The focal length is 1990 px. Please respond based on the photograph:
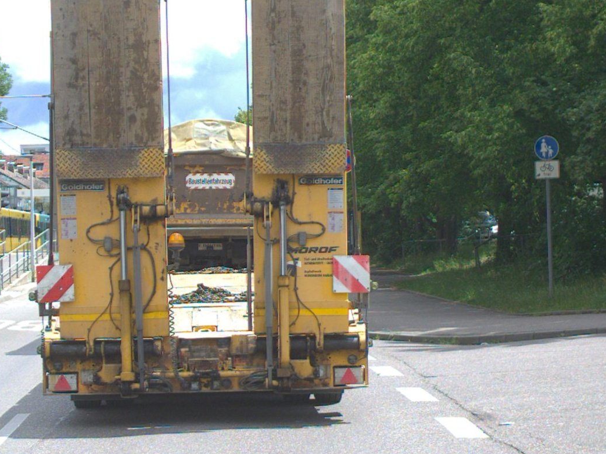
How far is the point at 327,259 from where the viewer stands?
15.0 m

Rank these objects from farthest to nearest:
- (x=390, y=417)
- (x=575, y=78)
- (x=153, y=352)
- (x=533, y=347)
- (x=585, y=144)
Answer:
1. (x=585, y=144)
2. (x=575, y=78)
3. (x=533, y=347)
4. (x=390, y=417)
5. (x=153, y=352)

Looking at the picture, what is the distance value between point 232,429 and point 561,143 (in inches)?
802

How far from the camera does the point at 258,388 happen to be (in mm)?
15023

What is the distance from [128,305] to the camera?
14.9 m

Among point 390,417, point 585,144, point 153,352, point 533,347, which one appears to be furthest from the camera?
point 585,144

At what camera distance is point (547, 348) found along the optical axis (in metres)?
24.5

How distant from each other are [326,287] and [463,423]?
1.58 meters

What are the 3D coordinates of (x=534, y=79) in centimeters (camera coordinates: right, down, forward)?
(398, -252, 3446)

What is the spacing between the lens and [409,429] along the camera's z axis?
15126mm

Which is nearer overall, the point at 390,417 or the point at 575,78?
the point at 390,417

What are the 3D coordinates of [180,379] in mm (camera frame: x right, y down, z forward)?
(-918, 1142, 14943)

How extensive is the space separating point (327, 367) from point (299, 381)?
1.21ft

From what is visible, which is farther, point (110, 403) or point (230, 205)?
point (230, 205)

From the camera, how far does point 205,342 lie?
1505 cm

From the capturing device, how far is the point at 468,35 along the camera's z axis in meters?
37.7

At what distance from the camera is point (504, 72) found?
114ft

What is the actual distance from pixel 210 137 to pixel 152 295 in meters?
11.4

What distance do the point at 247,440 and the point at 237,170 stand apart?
1171 centimetres

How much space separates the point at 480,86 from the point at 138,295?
2112cm

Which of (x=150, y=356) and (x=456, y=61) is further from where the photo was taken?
(x=456, y=61)

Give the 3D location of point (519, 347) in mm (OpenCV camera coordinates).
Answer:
(2657, 1468, 24521)

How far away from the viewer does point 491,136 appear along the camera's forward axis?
3395cm
